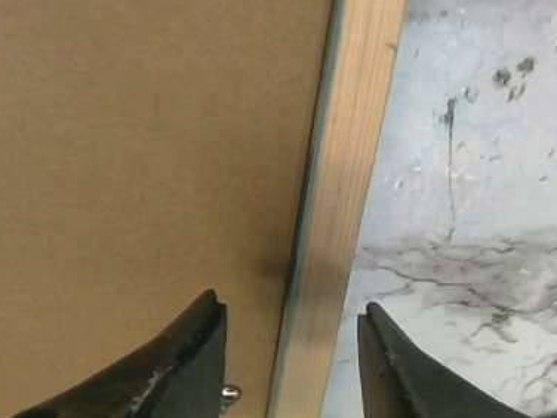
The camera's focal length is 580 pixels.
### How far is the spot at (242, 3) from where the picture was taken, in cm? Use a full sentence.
From the viewpoint of this photo, the spot at (242, 3) is 14.1 cm away.

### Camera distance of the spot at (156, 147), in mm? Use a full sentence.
From where the picture was taken, the spot at (156, 147) is about 155 mm away.

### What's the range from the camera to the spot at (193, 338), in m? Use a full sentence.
The estimated depth of the spot at (193, 338) from the camera is 0.114 m.

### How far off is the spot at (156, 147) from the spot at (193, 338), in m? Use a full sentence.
The direct distance between the spot at (193, 338) and the spot at (156, 147) works out to 0.060 m.

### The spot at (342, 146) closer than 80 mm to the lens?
no

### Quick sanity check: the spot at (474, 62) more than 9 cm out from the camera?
yes

